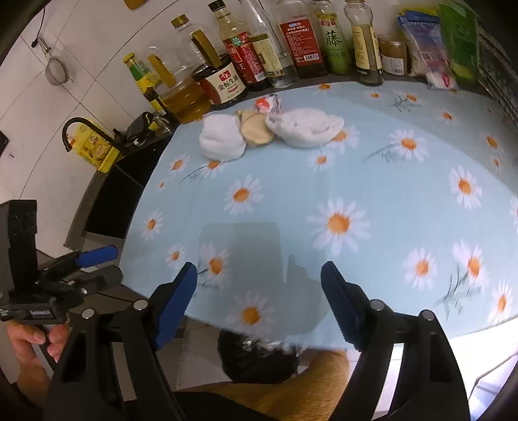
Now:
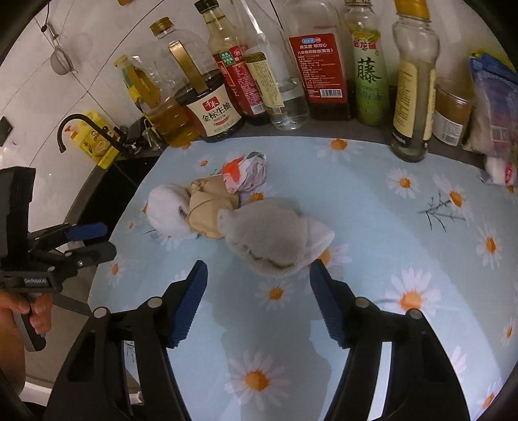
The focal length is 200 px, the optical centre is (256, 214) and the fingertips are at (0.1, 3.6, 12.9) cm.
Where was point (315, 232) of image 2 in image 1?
[332, 118]
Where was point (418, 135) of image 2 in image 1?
[373, 68]
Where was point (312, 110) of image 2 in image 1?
[300, 73]
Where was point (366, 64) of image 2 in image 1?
[331, 34]
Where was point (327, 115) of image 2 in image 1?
[310, 74]
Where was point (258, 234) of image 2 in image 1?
[301, 117]
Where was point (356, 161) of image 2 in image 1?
[339, 91]
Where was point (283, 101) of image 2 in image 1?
[281, 65]
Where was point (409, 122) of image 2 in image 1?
[365, 60]
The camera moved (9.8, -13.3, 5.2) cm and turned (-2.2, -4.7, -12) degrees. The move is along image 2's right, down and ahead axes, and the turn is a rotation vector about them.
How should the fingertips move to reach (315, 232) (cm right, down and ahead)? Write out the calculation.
Same point in image 1: (332, 118)
Lens distortion: too large to triangulate
Estimated depth ≈ 17.4 cm
Right of the camera ≈ 5.3 cm
Down from the camera ≈ 1.5 cm
Offset = (right, down, depth) - fingertips = (5.3, 1.5, 17.4) - (0.1, 3.6, 12.9) = (5.2, -2.1, 4.5) cm
Between the fingers? no
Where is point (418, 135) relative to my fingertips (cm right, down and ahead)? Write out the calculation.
Same point in image 1: (373, 68)
Lens distortion: too large to triangulate
Estimated depth ≈ 15.2 cm
Right of the camera ≈ 17.8 cm
Down from the camera ≈ -8.7 cm
Offset = (right, down, depth) - fingertips = (17.8, -8.7, 15.2) - (0.1, 3.6, 12.9) = (17.7, -12.3, 2.3) cm
Between the fingers? no
